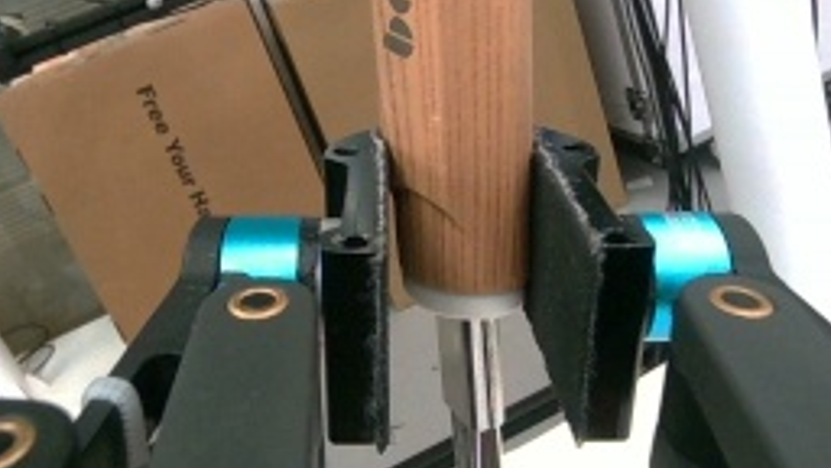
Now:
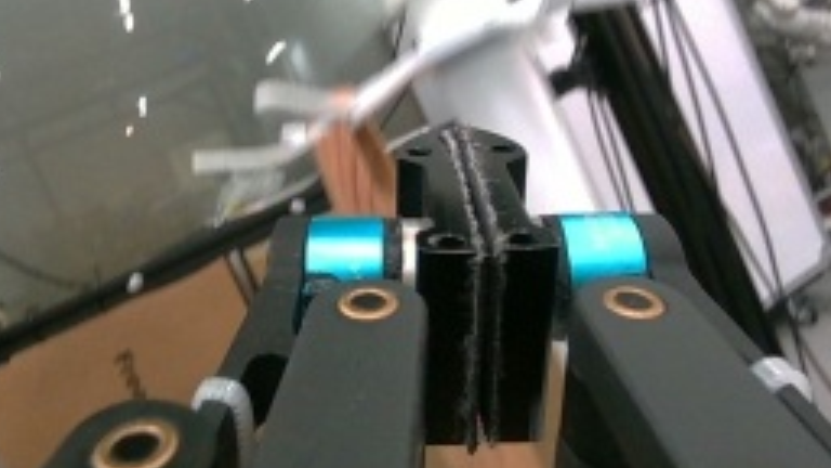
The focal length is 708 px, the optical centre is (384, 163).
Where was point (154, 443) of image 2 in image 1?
on the gripper
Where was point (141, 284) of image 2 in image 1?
[160, 2]
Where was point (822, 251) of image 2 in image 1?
out of view
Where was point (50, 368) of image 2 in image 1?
[75, 96]
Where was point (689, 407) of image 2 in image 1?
on the gripper
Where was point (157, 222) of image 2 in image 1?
out of view
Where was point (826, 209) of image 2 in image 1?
out of view
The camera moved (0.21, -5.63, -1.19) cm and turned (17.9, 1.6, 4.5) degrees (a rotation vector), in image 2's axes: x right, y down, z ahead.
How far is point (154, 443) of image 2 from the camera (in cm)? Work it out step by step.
Same point in image 1: it moves with the camera, so can't triangulate
Depth: about 5.5 cm
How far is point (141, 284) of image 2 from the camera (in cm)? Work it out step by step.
Same point in image 1: (160, 2)
Lens distortion: small
With the camera's turn undone = (160, 2) rotated by (-17.9, -1.6, -4.5) degrees = (139, 244)
Shift in y = 244 - 284 = -40 px
Pixels from centre = 244 - 163 = 81 px
Depth = (focal length * move down - pixels from centre * move ahead) / shift = (708 * (-5.63) - 81 * (-1.19)) / (-40) = (-3986.04 - (-96.39)) / (-40) = -3889.65 / (-40) = 97.2 cm
